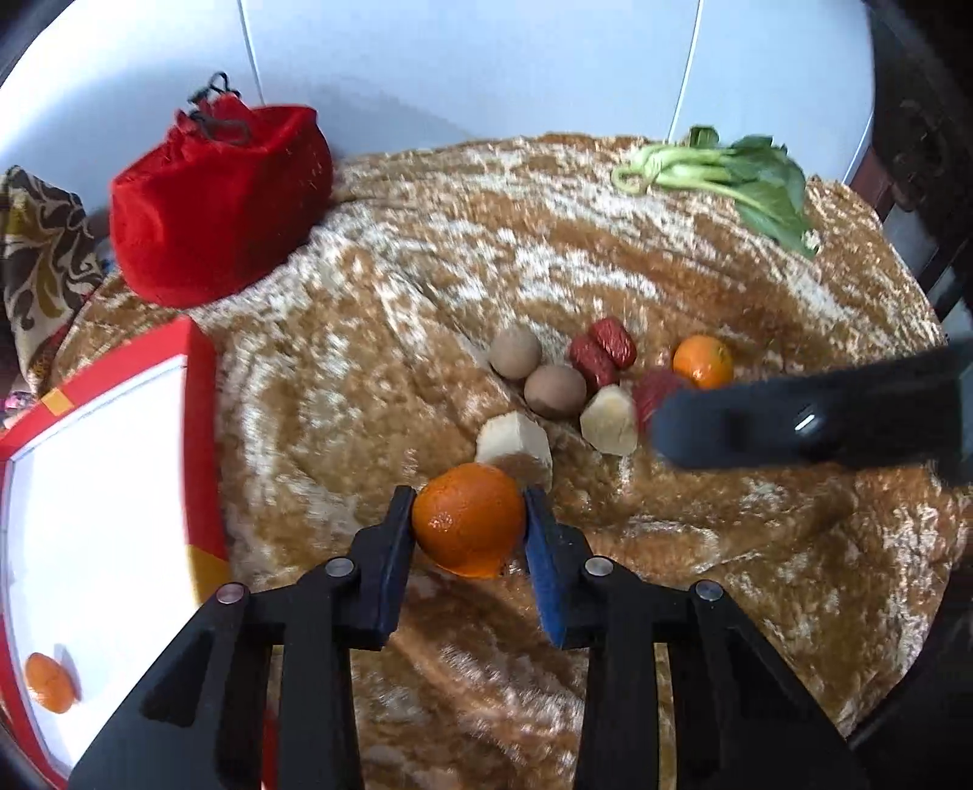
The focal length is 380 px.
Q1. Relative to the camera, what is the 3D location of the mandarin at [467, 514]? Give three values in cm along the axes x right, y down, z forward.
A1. (0.0, 3.2, 9.9)

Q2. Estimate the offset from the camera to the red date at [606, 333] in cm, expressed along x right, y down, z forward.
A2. (6.6, -3.1, 16.8)

